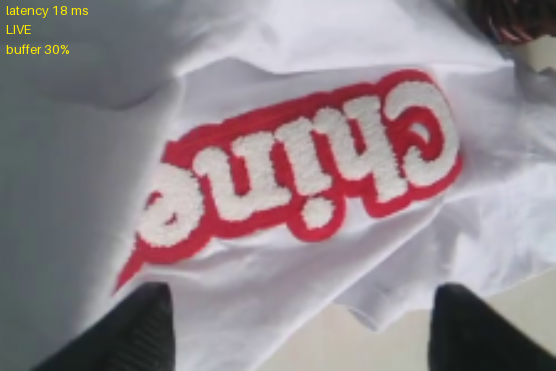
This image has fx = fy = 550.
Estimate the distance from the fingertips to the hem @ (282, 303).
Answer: ~20.4cm.
